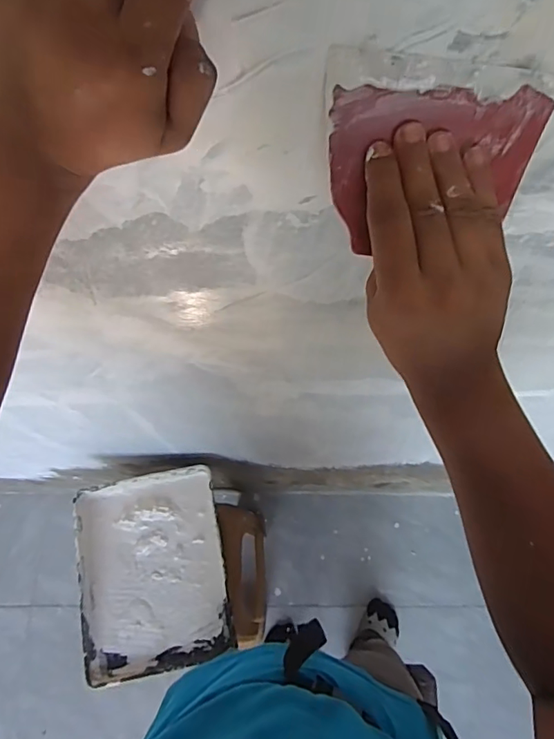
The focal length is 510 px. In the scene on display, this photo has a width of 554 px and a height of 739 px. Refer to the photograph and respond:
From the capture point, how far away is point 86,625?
934 mm

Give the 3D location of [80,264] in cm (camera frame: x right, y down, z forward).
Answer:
(-16.6, -8.8, 42.8)

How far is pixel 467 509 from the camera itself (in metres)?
0.346

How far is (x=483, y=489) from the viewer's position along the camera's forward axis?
339mm

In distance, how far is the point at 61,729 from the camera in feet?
4.088

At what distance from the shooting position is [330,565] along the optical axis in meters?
1.401

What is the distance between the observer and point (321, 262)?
1.406ft

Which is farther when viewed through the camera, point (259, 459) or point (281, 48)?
point (259, 459)

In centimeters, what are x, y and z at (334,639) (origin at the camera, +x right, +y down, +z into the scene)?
(15.3, 71.7, 134.3)

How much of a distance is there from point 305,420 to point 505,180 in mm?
568

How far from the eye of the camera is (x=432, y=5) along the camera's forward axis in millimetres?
240

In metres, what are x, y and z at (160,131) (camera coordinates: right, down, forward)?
(-0.055, -0.113, 0.240)

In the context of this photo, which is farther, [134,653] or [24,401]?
[134,653]

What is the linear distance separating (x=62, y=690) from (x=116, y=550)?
1.925 feet

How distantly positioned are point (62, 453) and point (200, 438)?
380mm

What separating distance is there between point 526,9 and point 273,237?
209 mm

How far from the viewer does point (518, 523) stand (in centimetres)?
33.4

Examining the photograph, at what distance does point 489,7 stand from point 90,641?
1050 millimetres

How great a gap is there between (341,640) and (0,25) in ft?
4.742

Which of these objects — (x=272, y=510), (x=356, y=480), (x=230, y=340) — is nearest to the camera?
(x=230, y=340)

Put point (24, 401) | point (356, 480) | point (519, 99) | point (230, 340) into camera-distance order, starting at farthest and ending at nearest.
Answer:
1. point (356, 480)
2. point (24, 401)
3. point (230, 340)
4. point (519, 99)

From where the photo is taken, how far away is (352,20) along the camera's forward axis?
0.814 ft

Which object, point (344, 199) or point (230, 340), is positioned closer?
point (344, 199)
